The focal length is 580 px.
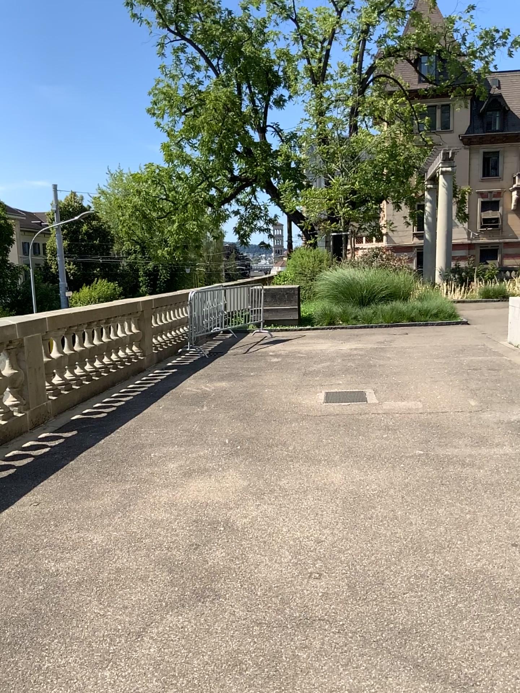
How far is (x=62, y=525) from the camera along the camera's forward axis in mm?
3385

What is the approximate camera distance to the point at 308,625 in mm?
2338

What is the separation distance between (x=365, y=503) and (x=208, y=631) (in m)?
1.38

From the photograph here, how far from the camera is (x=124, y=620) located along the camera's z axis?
2449 millimetres

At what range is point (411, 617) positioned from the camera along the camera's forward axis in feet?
7.70

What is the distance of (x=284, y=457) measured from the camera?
4.28 metres

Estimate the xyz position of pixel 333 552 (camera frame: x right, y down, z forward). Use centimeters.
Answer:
(37, 107, 290)

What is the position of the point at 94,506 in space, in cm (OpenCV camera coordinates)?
(-103, 105, 362)

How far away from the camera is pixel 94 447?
15.8ft

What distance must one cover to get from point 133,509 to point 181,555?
70 cm

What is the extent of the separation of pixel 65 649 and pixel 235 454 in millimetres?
2242

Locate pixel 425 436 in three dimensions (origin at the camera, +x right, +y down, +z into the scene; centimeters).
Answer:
(128, 75, 443)

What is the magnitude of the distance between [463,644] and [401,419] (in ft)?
8.95

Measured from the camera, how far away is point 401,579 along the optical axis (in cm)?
262

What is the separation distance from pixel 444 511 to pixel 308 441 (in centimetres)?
146

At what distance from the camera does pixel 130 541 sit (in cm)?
315

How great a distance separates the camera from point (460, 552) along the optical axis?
283 centimetres
